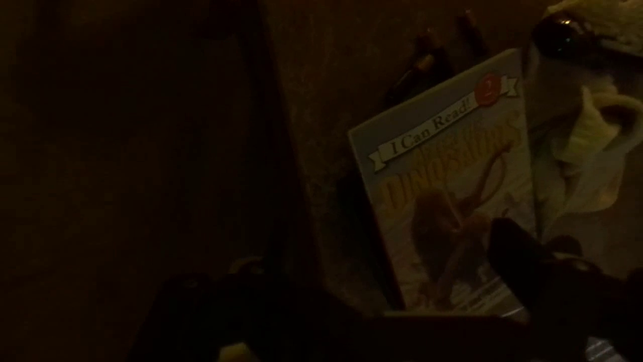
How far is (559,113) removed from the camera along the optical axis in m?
0.36

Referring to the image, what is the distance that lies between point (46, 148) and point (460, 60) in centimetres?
80.3

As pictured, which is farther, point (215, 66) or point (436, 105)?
point (215, 66)

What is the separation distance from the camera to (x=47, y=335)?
2.783ft

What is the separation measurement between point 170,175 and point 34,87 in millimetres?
300

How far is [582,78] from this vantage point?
0.35m

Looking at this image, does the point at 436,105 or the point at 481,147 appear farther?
the point at 481,147

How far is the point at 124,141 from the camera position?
2.626 ft

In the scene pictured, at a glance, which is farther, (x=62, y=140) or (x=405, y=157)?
(x=62, y=140)

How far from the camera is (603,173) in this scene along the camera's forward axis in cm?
39.9

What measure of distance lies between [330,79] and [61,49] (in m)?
0.70

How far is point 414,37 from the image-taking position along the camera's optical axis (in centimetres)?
31.5

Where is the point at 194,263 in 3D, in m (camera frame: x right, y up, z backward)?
(-0.327, -0.201, -0.928)

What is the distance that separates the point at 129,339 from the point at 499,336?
1.05 m

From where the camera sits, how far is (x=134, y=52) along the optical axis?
0.77m

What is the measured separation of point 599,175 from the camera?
0.39 m

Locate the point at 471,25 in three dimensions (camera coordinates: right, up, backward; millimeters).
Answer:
(130, 139, -325)
